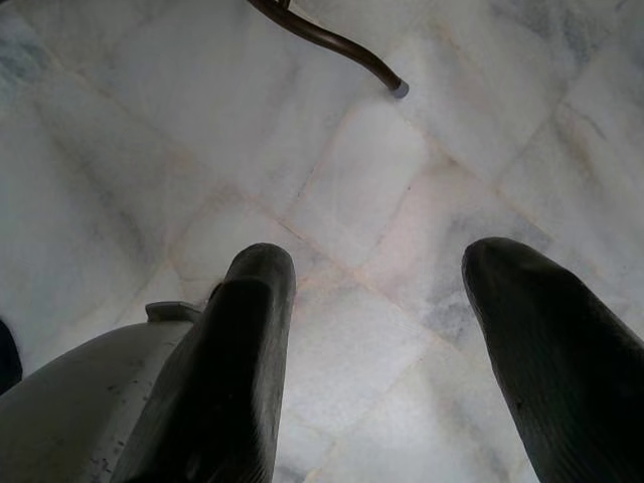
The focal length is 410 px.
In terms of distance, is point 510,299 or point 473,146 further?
point 473,146

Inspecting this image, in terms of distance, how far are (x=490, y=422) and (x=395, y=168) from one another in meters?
0.444

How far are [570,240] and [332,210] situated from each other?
410mm

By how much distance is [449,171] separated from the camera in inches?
25.84

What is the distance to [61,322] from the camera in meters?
0.587

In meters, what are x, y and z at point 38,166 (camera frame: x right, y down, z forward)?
(-0.415, -0.107, 0.583)

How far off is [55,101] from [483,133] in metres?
0.660

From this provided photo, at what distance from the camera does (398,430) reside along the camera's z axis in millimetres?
648

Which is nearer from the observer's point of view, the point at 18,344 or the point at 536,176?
the point at 18,344

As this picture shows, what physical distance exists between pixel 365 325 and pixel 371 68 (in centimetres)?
38.3

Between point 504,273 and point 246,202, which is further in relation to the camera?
point 246,202

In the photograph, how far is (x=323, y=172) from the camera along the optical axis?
2.068 ft

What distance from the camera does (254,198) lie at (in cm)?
61.7

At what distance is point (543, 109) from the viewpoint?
67.7 centimetres

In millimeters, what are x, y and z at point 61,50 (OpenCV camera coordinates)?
(-386, -278, 588)

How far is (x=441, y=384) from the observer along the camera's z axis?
2.153 feet

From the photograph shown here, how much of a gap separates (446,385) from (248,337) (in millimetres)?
670

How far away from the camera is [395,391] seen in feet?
2.124

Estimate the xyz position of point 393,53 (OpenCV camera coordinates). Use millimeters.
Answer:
(111, -297, 642)

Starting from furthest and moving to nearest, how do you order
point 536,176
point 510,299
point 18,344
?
point 536,176 > point 18,344 > point 510,299

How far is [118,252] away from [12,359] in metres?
0.209

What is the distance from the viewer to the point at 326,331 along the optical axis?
0.633 m

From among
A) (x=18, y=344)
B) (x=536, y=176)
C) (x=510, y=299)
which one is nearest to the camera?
(x=510, y=299)
